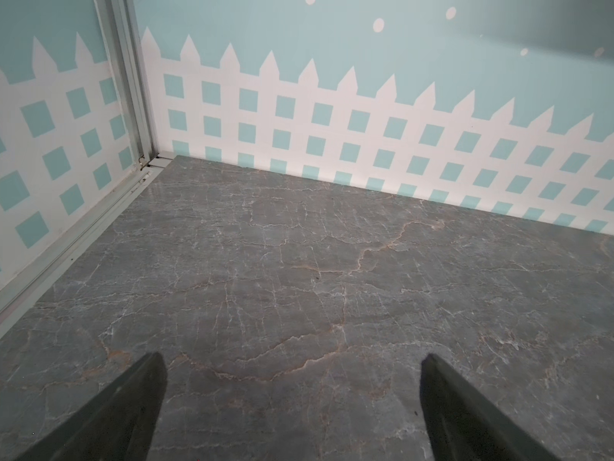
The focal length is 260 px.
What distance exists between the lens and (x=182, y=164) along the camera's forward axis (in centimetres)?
39.7

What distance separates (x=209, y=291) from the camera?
0.801 feet

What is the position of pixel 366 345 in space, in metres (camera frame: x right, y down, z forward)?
(0.052, 0.096, 0.237)

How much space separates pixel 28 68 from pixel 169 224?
0.199 metres

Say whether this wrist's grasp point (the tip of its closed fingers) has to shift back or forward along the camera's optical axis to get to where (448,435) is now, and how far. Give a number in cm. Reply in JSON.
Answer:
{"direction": "back", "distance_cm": 1.8}

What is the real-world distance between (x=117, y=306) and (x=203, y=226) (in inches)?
4.67

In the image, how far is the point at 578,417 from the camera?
0.230 metres

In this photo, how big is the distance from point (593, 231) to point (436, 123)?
338mm

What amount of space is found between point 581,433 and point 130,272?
0.403m

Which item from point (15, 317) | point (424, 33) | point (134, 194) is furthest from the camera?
point (424, 33)

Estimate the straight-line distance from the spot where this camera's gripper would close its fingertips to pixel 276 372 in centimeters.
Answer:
12.5

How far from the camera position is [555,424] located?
222mm

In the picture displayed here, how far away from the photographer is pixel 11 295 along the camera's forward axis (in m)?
0.246

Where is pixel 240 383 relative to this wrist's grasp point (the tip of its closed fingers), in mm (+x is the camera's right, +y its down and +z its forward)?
(-43, 59, 98)

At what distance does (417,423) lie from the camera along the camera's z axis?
0.657ft

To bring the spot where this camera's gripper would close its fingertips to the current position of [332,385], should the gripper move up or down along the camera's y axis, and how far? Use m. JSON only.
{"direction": "down", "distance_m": 0.065}

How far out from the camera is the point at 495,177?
46.7cm

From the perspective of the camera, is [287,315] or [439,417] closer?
[439,417]

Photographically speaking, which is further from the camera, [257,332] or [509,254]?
[509,254]

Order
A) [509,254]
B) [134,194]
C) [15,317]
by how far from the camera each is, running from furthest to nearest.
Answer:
[509,254], [134,194], [15,317]

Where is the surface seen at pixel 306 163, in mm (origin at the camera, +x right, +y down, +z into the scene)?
(-2, -113, 461)

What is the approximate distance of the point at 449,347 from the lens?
25.3cm

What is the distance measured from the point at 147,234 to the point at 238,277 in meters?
0.119

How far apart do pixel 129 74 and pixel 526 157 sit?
636 millimetres

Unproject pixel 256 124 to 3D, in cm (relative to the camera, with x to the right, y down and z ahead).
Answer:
(-8.6, -16.7, 42.4)

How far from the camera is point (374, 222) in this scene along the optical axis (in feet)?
1.237

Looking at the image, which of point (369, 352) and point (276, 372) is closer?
point (276, 372)
